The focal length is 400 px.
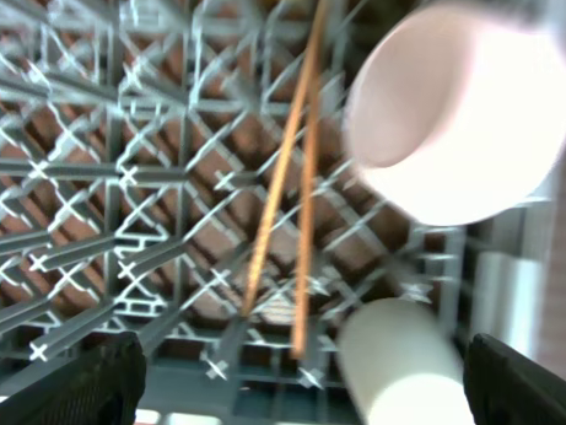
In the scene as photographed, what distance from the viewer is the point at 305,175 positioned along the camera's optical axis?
27.9cm

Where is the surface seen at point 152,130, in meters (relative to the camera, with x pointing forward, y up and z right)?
(0.298, 0.060, -0.095)

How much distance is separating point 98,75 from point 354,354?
10.48 inches

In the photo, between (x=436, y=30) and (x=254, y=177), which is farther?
(x=254, y=177)

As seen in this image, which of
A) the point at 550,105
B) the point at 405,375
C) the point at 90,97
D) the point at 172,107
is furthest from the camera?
the point at 172,107

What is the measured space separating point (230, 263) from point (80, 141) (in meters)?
0.142

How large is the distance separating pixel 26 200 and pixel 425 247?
0.307 metres

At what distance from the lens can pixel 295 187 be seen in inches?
11.56

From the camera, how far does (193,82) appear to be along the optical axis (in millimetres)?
291

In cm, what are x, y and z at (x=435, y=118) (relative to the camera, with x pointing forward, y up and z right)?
(17.7, 4.2, 6.9)

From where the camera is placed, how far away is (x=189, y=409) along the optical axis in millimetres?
266

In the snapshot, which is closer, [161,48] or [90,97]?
[90,97]

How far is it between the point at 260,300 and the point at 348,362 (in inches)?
3.20

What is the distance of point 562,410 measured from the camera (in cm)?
5.9

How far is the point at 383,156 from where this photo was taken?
7.95 inches

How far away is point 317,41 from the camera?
273 mm

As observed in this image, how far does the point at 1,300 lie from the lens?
332 millimetres

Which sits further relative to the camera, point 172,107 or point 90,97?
point 172,107

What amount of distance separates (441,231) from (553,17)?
0.146 meters

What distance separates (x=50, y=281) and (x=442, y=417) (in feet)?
0.972

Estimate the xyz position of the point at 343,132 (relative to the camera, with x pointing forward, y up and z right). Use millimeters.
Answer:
(283, 57, 43)

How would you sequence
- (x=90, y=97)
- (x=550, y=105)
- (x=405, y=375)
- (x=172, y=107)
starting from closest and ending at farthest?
(x=550, y=105)
(x=405, y=375)
(x=90, y=97)
(x=172, y=107)

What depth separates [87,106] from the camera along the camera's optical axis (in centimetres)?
30.0
